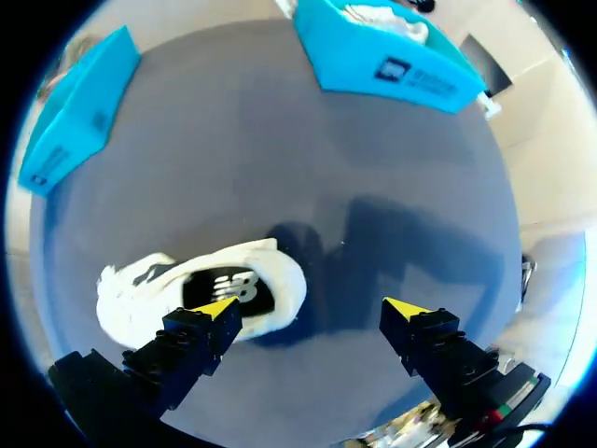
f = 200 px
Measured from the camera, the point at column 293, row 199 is 0.238 meters away.
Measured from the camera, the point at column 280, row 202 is 0.234 meters away.
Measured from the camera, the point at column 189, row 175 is 0.213 meters away.
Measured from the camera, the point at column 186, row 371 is 0.046 meters away.
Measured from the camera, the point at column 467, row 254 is 0.299 meters away.
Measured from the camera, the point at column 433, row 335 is 0.061 meters away.
